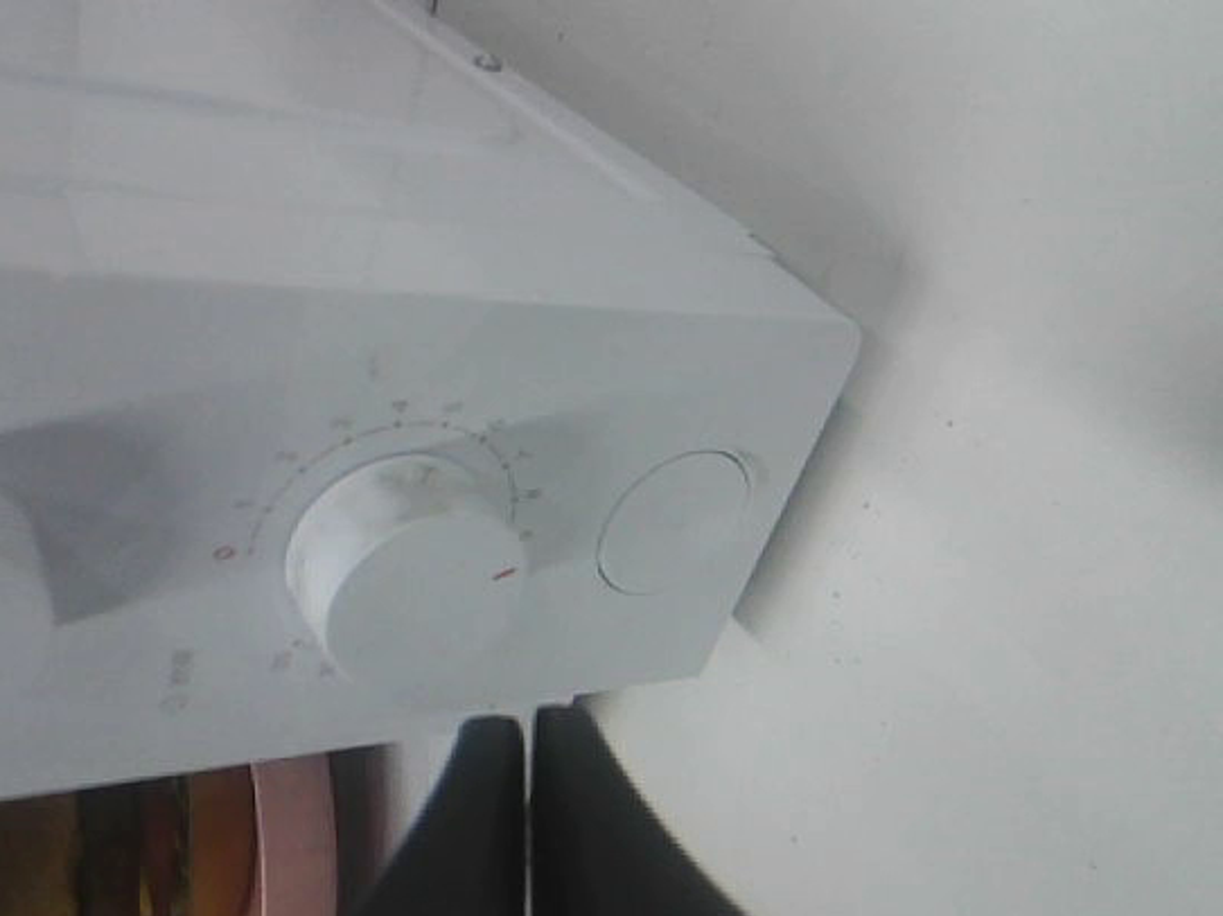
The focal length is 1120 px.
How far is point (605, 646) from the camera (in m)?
0.236
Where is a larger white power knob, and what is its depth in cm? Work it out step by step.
Position in the image: (402, 562)
Edges: (316, 632), (498, 511)
Size in pixels = √((498 - 316)² + (632 - 511)²) = 219 px
Physical size ≈ 3.4 cm
Distance = focal length · physical size / size in pixels = 1120 · 3.4 / 219 = 17.4 cm
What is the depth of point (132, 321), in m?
0.148
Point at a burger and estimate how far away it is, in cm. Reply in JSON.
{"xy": [118, 874], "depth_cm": 38.8}
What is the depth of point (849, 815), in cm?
23.9
